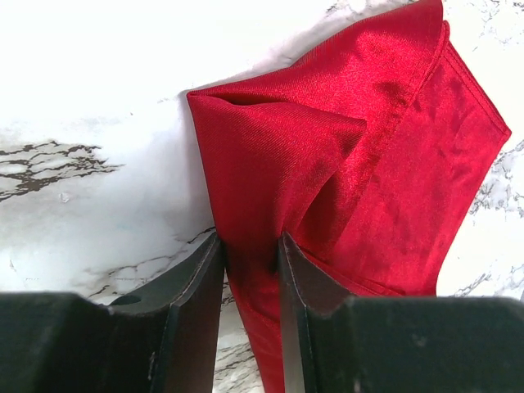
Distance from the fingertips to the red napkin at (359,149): 8.2 cm.
